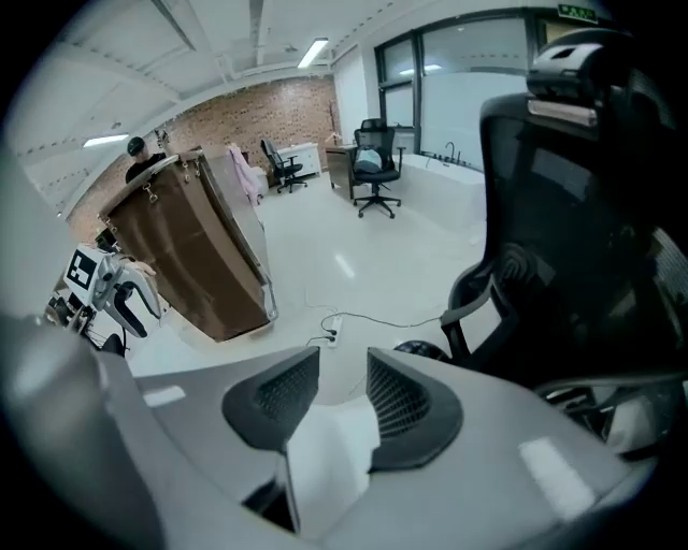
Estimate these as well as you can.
depth order the surface at (216, 248) vs the surface at (364, 211) - farther:
The surface at (364, 211).
depth order the surface at (410, 178) vs the surface at (435, 243) - farther:
The surface at (410, 178).
depth order the surface at (294, 179) vs the surface at (267, 269) - farther:
The surface at (294, 179).
straight-line distance the surface at (410, 178) to the surface at (294, 179):
8.2 feet.
straight-line distance the surface at (267, 269) to the surface at (400, 394):
4.3 feet.
dist the surface at (216, 248) to the surface at (435, 243):
5.5 feet.
